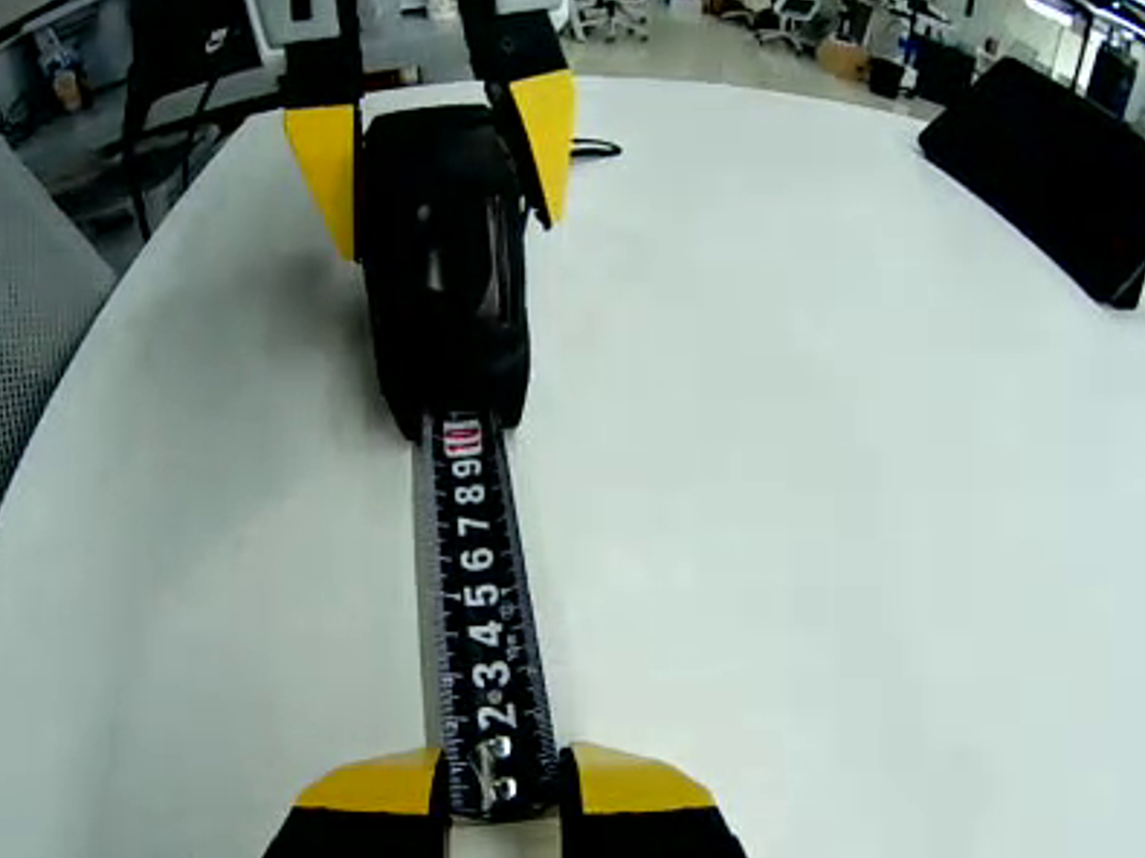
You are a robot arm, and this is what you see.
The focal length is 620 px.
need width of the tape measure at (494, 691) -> Around 2.3 centimeters
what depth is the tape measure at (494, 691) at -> Around 12.6 centimeters
